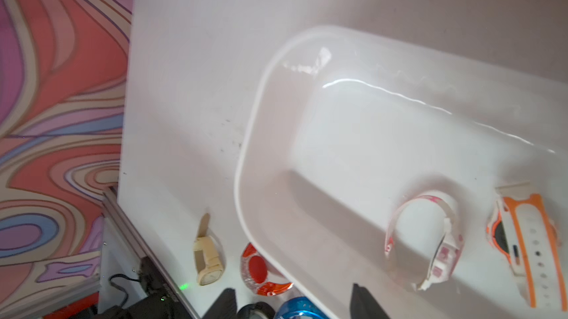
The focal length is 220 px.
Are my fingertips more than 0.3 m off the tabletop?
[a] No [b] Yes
[a]

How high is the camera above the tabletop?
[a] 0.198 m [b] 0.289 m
[a]

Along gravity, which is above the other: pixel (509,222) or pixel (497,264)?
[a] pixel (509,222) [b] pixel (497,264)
[a]

